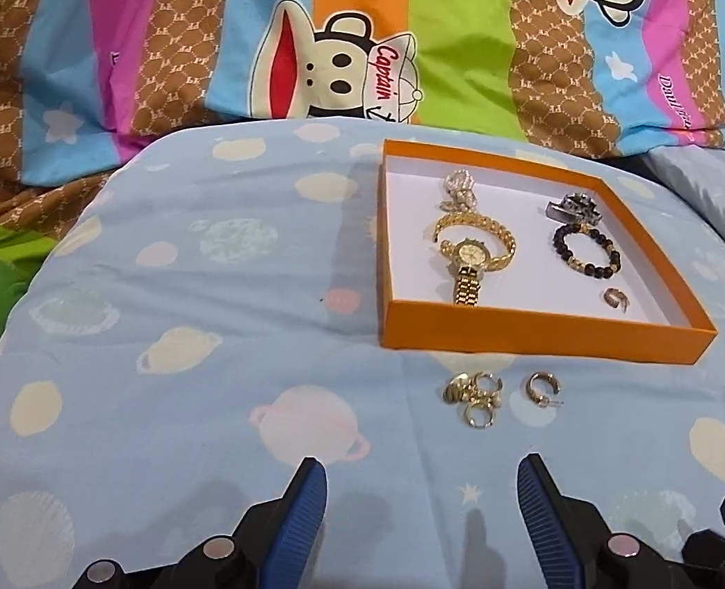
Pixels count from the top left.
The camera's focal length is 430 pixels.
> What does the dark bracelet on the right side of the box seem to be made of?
Round beads
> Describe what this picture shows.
Two dark gripper fingers reach over a light blue sheet with a planet pattern, where an orange-edged box holds a watch, bracelets and other jewelry, with a few more pieces lying in front of it and a colorful cartoon monkey fabric behind.
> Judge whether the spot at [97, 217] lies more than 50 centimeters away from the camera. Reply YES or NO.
NO.
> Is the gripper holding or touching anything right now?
No, nothing
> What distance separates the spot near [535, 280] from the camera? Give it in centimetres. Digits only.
26.5
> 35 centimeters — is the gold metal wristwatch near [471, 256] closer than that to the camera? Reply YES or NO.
YES.
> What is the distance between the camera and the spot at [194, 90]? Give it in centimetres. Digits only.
45.5
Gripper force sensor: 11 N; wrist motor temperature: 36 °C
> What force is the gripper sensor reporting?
The gripper force sensor reports 11 N.
